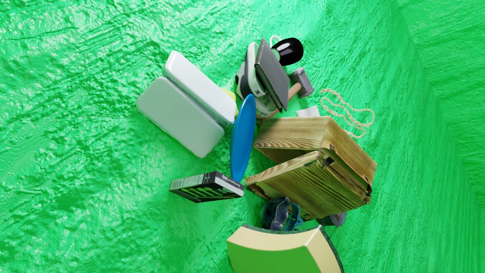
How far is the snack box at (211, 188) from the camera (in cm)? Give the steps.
Opposite edges: (170, 191), (239, 183)
True size across the view: about 14.5 cm
Apparent size = sqrt((239 - 170)^2 + (191 - 183)^2) = 69 px
Focal length: about 350 px
Depth = focal length * true size / apparent size = 350 * 14.5 / 69 = 73.6 cm
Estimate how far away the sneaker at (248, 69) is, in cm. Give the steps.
Opposite edges: (250, 43), (258, 97)
True size across the view: about 15.6 cm
Apparent size = sqrt((258 - 250)^2 + (97 - 43)^2) = 55 px
Depth = focal length * true size / apparent size = 350 * 15.6 / 55 = 99.3 cm
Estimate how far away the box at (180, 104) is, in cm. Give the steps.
Opposite edges: (154, 80), (223, 135)
True size across the view: about 20.2 cm
Apparent size = sqrt((223 - 154)^2 + (135 - 80)^2) = 88 px
Depth = focal length * true size / apparent size = 350 * 20.2 / 88 = 80.3 cm
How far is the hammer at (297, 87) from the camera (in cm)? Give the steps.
Opposite edges: (256, 111), (308, 78)
True size across the view: about 20.0 cm
Apparent size = sqrt((308 - 256)^2 + (111 - 78)^2) = 62 px
Depth = focal length * true size / apparent size = 350 * 20.0 / 62 = 112.9 cm
